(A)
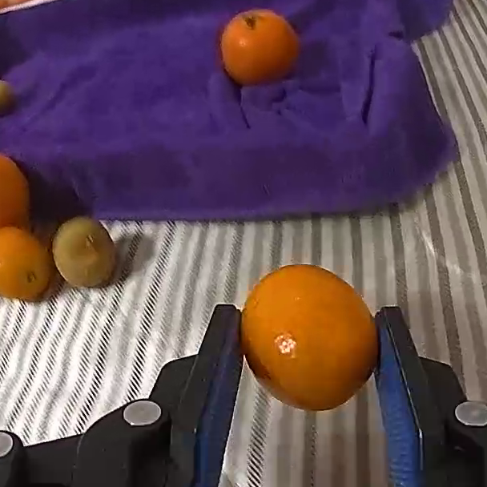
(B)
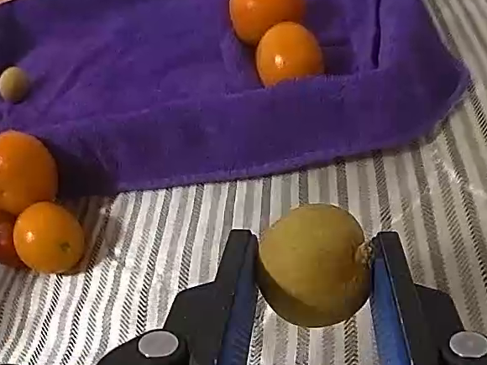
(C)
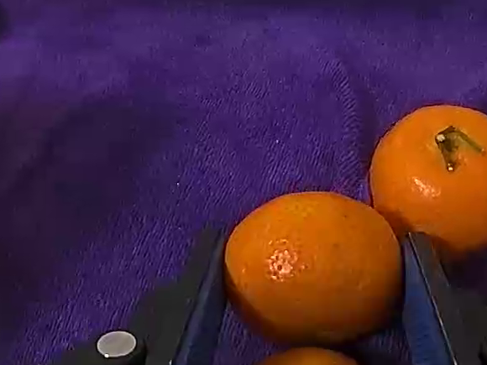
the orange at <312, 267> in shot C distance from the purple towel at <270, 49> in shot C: 12.7 centimetres
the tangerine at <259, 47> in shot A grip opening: 4.2 centimetres
